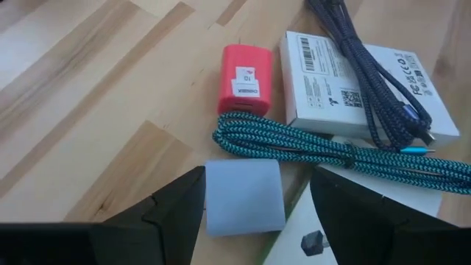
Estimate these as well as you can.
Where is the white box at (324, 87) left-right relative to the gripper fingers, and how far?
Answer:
4.9 centimeters right
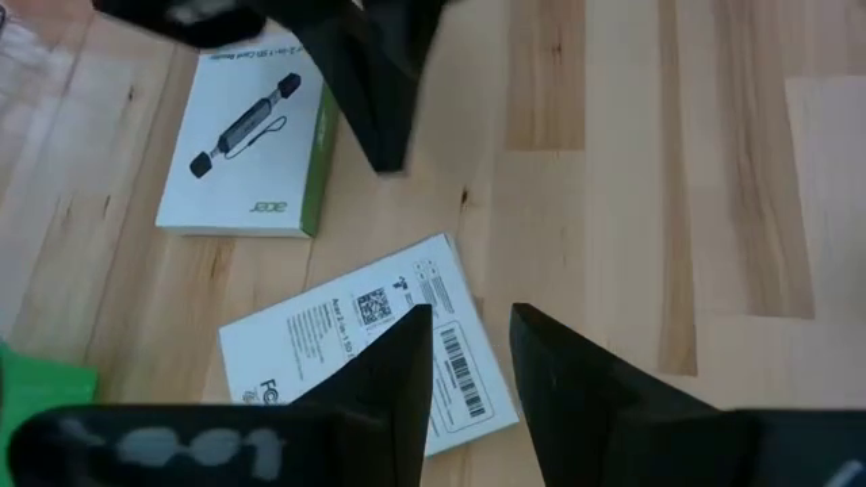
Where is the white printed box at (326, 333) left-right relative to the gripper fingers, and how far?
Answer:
5.9 centimeters left
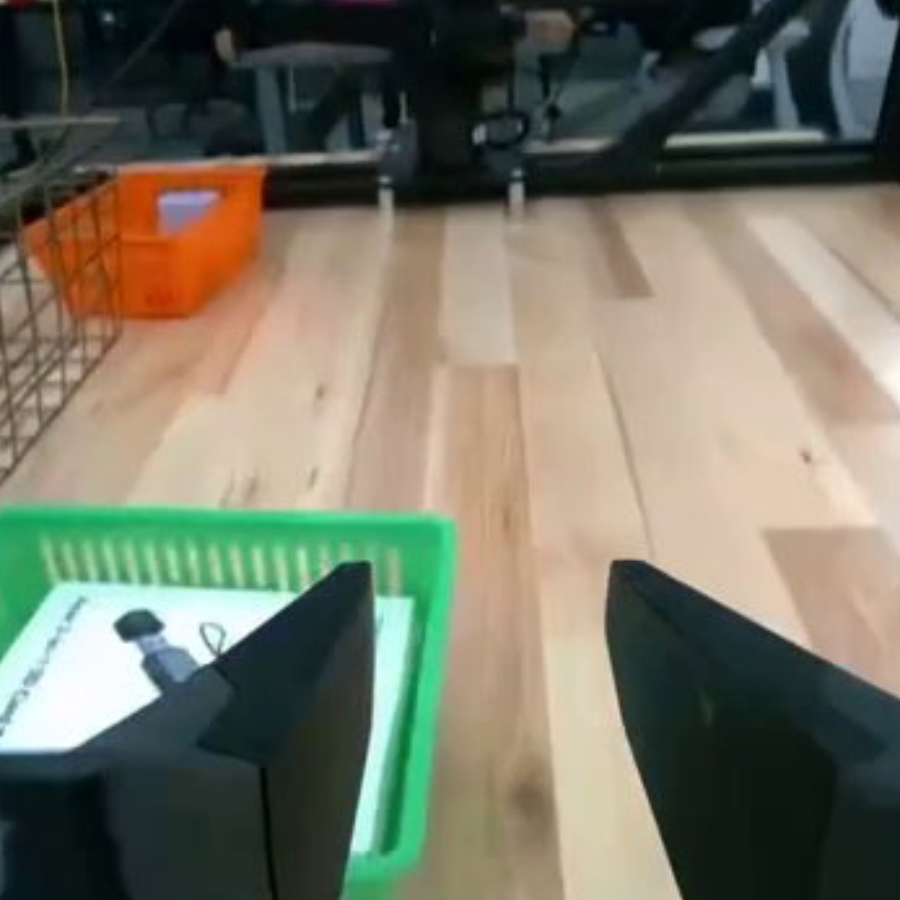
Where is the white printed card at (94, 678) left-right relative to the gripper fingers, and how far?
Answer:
10.4 centimeters left
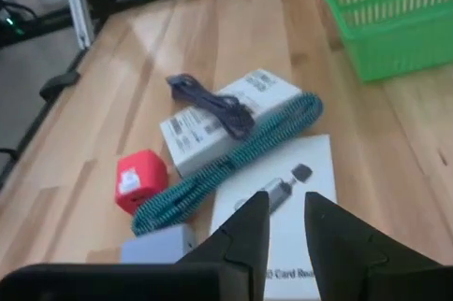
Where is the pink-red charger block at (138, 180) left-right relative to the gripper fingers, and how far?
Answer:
10.0 centimeters left
